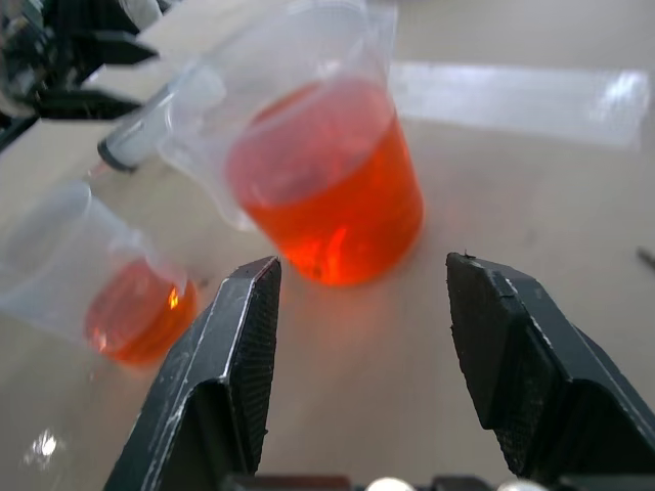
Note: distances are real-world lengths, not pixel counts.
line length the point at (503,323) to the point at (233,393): 47 millimeters
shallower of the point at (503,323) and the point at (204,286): the point at (503,323)
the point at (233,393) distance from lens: 62 millimeters
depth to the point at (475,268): 84 millimeters
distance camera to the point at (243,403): 65 millimeters
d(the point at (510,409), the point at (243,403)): 47 millimeters
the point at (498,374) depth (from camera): 72 millimeters
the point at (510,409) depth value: 72 millimeters
